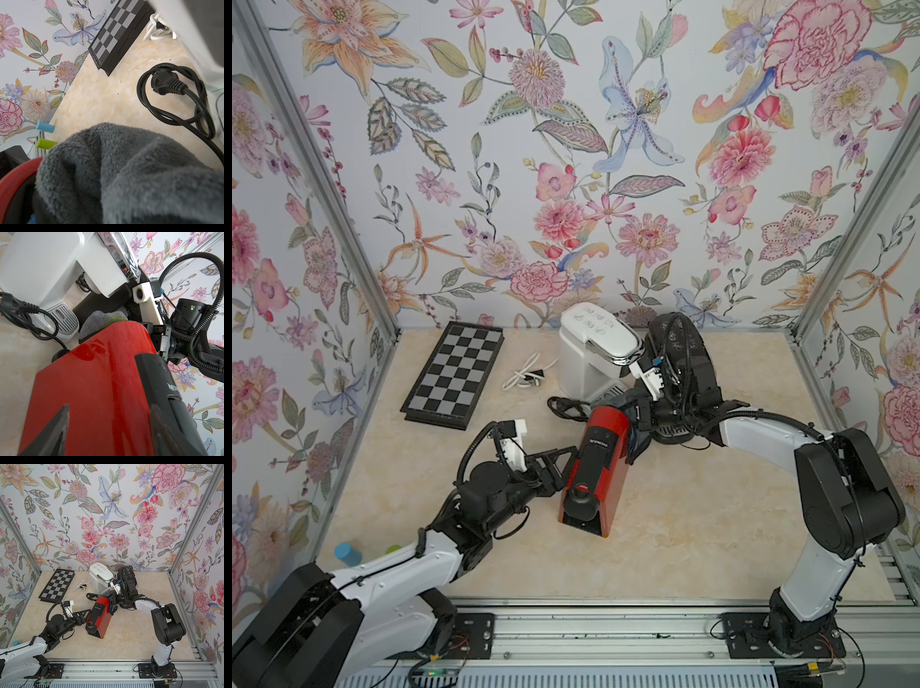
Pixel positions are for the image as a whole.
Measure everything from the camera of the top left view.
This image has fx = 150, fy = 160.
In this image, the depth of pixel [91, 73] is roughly 53.8 cm.
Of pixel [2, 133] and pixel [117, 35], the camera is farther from pixel [2, 133].
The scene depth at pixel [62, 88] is 71.1 cm.
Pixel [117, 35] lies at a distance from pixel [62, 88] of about 40.8 cm.
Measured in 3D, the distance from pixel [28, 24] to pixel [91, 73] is 28.0 cm.
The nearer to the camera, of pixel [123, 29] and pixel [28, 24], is pixel [123, 29].
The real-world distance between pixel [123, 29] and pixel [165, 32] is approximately 14.0 cm.
